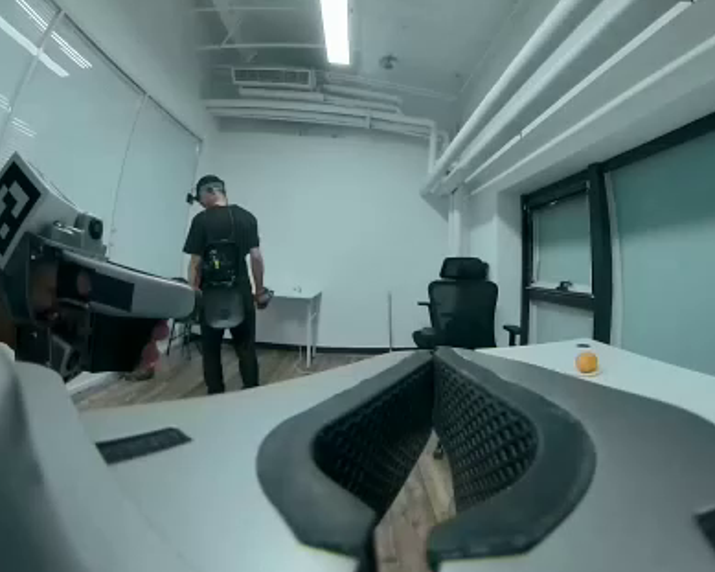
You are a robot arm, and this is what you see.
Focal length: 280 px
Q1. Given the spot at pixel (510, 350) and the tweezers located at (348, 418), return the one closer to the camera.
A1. I can't find the tweezers in this picture.

Q2. At which pixel can you see the food, and how far away, in m?
A2. (587, 363), 0.8 m

Q3. Depth to the spot at pixel (388, 138), please. Roughly is fine.
A3. ~3.3 m

Q4. Which is closer to the camera if you compare the spot at pixel (454, 35) and the spot at pixel (304, 348)?
A4. the spot at pixel (454, 35)

Q5. At which pixel can you see any tabletop, and how far away, in m?
A5. (671, 388), 0.5 m

